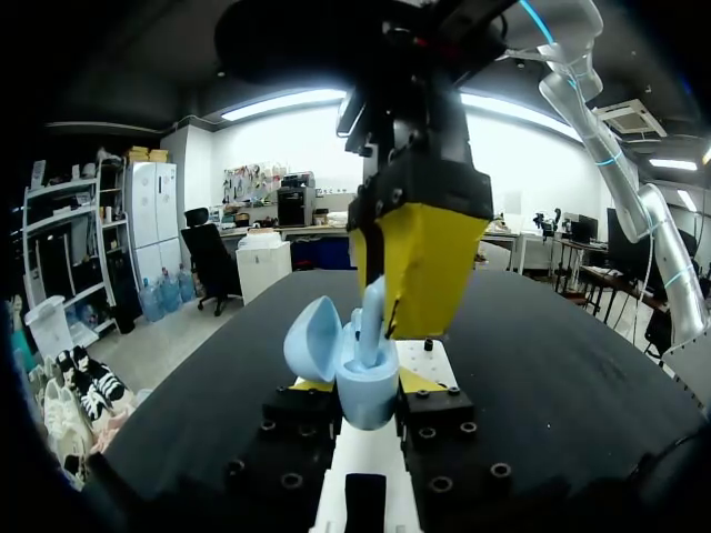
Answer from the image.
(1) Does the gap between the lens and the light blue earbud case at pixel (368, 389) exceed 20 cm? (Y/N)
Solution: N
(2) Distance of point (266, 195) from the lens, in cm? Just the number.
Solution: 293.6
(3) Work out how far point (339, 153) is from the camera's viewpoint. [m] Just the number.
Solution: 2.783
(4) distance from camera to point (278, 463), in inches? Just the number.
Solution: 1.9
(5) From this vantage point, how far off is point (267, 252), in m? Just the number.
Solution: 1.956
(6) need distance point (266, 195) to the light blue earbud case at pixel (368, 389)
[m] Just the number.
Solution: 3.449
